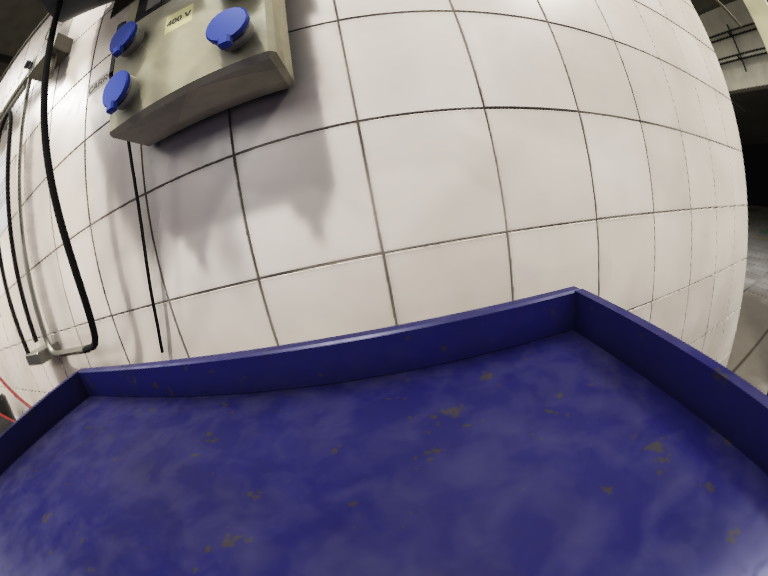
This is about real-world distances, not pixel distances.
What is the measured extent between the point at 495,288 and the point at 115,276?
28.16 inches

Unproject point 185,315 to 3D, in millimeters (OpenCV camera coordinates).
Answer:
(-351, 49, 430)

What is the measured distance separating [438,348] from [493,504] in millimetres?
212

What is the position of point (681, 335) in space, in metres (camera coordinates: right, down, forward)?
(0.829, 0.132, 0.497)

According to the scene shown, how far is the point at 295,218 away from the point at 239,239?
0.10 metres

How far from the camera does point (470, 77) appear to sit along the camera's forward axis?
14.06 inches

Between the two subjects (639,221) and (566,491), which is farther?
(639,221)

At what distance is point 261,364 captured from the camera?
347mm

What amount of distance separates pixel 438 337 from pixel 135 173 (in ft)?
1.92

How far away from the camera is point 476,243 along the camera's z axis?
16.56 inches

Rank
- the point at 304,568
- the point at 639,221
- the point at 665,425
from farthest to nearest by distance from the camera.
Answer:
1. the point at 639,221
2. the point at 665,425
3. the point at 304,568

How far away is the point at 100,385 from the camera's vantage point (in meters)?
0.35

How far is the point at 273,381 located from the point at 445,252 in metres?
0.30

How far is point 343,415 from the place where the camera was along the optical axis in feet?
0.95

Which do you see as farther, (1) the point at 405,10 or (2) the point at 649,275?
(2) the point at 649,275

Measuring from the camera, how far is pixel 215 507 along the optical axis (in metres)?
0.17

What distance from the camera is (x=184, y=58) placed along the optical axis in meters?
0.23

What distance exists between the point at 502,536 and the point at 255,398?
332 mm

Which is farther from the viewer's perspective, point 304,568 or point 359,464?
point 359,464

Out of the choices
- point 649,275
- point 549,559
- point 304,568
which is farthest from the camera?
point 649,275

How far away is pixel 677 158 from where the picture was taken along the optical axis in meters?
0.38

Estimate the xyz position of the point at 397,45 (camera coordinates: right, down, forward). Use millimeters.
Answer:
(21, -377, 341)

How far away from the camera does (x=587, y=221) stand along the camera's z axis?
41.9cm
